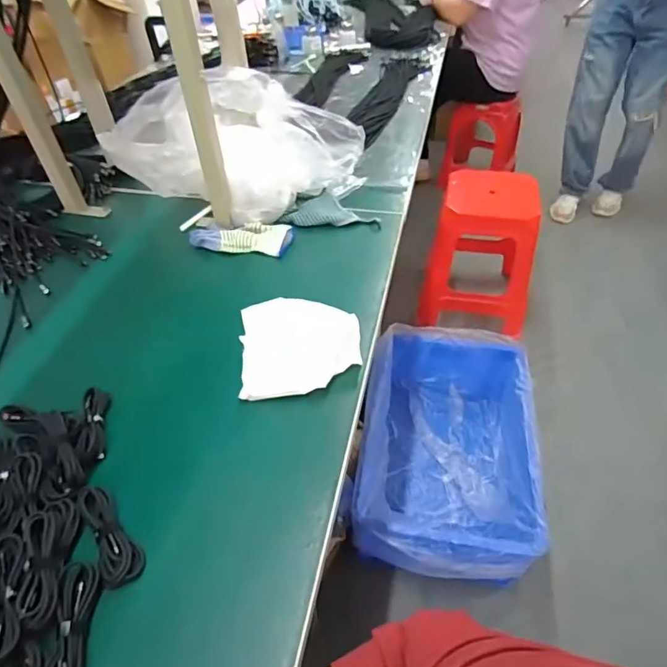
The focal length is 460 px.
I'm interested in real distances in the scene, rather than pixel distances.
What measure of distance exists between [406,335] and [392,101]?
0.649 metres

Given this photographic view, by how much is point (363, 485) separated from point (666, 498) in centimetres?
88.1

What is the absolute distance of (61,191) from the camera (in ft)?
3.030

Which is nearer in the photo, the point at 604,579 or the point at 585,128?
the point at 604,579

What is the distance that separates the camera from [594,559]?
4.122ft

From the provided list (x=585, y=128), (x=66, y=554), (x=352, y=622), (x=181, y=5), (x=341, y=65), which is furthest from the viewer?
(x=585, y=128)

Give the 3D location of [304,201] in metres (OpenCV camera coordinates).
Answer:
(-0.059, -0.261, 0.932)

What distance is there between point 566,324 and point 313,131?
1257 millimetres

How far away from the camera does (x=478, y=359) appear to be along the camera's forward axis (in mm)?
1399

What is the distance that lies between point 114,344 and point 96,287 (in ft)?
0.552

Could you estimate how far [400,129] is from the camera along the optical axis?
3.860ft

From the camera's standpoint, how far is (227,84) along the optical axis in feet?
2.792

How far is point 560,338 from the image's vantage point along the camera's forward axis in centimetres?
166.4

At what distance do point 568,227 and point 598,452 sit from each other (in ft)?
4.287

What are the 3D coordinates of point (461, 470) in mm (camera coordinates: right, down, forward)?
(376, 404, 1328)

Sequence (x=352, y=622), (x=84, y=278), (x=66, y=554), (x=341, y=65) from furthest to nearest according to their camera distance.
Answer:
1. (x=341, y=65)
2. (x=352, y=622)
3. (x=84, y=278)
4. (x=66, y=554)

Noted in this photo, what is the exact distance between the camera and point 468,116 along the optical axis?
225.9cm

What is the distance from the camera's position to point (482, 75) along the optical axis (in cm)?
206.1

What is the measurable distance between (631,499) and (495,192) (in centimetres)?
102.6

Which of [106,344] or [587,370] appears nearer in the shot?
[106,344]

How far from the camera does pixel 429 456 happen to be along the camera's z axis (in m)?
1.373

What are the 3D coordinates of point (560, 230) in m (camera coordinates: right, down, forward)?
(1.128, -0.507, 2.299)

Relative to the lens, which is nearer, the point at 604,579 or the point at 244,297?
the point at 244,297
